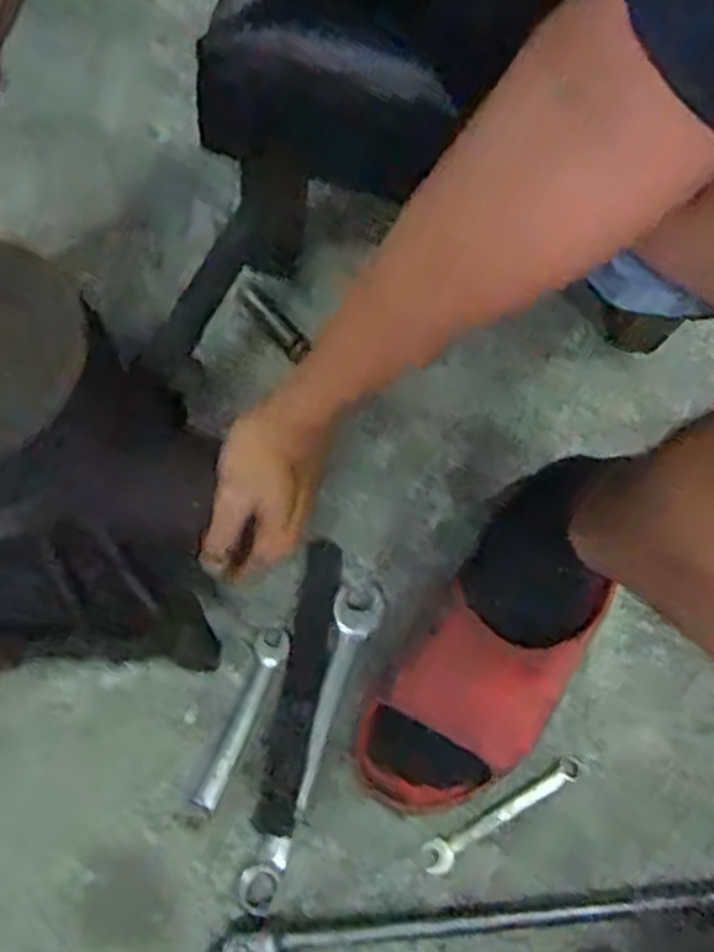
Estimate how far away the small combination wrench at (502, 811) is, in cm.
55.2
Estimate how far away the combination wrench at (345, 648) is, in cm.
55.8
